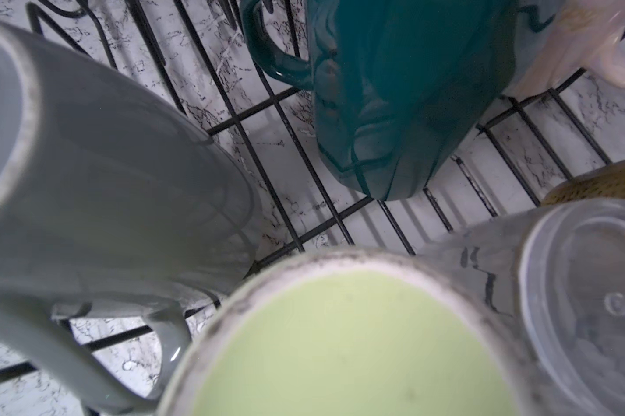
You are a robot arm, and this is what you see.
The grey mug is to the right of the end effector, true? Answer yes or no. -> No.
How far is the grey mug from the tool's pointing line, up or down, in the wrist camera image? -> Up 2.3 inches.
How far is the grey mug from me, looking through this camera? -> 2.8 inches.
